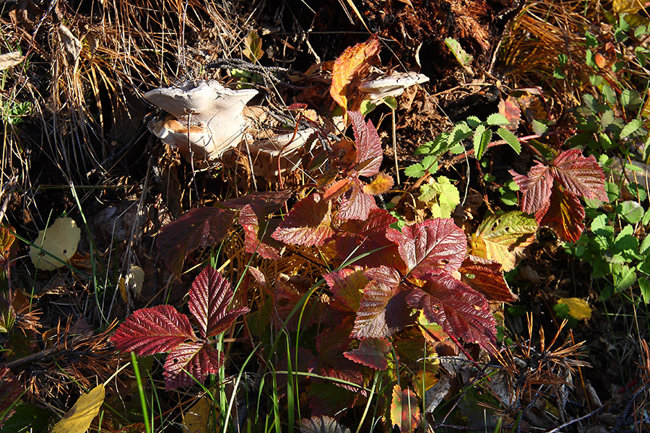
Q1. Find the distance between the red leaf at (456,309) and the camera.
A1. roughly 0.474 m

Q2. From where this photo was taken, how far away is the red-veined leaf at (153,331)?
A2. roughly 0.491 m

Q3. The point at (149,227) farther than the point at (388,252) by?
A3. roughly 0.110 m

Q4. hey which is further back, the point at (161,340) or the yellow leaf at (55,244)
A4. the yellow leaf at (55,244)

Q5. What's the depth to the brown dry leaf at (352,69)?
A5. roughly 0.600 m

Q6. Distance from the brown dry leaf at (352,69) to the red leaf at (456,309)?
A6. roughly 0.256 m

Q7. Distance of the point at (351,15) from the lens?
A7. roughly 0.669 m

